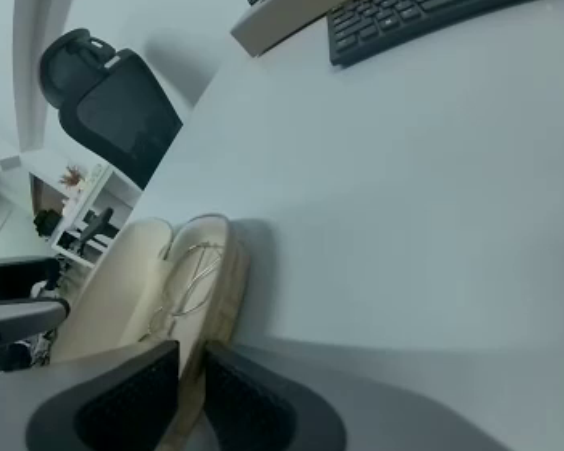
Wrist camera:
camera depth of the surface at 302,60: 275 mm
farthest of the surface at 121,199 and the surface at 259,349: the surface at 121,199
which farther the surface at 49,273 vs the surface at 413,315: the surface at 49,273
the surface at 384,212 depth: 125 mm
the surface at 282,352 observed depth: 114 mm
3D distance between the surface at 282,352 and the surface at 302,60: 308 mm
